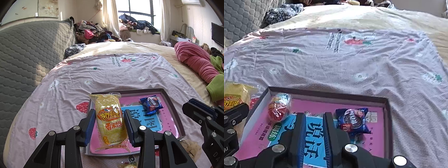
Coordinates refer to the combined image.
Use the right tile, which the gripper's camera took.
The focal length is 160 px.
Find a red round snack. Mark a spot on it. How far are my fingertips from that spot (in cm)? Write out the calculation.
Where the fingertips would meet: at (316, 120), depth ≈ 12.9 cm
Red round snack: at (278, 110), depth ≈ 32.2 cm
Forward = object depth − fingertip depth = 32.2 − 12.9 = 19.3 cm
Right of the fingertips ≈ -7.7 cm
Down from the fingertips ≈ 3.5 cm
Total distance = √(forward² + right² + down²) = √(19.3² + (-7.7)² + 3.5²) = 21.1 cm
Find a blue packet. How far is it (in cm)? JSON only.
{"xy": [352, 120], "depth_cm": 30.1}
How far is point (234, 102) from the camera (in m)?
0.183
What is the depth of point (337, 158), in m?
0.072
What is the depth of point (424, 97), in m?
0.345
